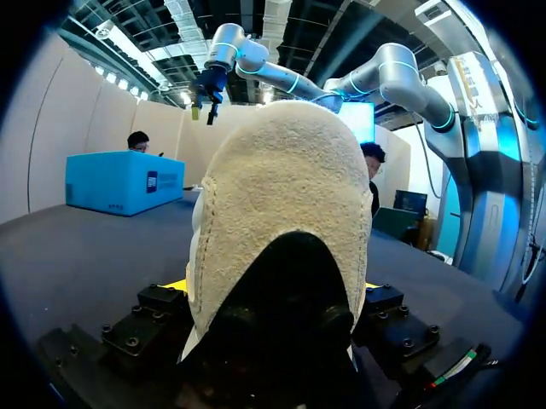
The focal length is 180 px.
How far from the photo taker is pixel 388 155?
2153mm

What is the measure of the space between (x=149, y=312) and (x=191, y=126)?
277.1 centimetres

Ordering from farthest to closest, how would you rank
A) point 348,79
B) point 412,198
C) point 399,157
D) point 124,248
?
point 399,157 > point 412,198 > point 348,79 > point 124,248

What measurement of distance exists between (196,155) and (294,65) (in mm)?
4002

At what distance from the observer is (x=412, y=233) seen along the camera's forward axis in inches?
70.22

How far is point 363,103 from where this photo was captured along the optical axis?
1474 mm

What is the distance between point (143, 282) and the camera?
0.126m

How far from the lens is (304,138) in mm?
61

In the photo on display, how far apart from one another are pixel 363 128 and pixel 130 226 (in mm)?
1918

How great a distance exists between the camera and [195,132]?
7.458 ft

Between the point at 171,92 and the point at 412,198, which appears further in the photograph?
the point at 171,92

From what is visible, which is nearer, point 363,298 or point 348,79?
point 363,298

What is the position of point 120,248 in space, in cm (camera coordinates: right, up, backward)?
(-19.7, -5.2, -17.0)

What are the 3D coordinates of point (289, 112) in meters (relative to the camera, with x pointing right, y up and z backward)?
(0.007, 0.037, -0.062)

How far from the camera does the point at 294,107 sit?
63 millimetres

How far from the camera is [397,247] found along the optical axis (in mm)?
318

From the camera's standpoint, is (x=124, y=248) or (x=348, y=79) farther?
(x=348, y=79)

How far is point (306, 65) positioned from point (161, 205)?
17.563ft

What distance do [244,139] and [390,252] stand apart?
34.5 cm

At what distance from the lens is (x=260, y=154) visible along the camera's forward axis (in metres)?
0.061

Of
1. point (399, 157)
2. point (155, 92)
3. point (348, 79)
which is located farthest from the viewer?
point (155, 92)

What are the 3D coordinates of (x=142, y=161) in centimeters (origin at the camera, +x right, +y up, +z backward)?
(-29.8, 10.9, -33.0)

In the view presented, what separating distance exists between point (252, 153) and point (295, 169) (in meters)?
0.016
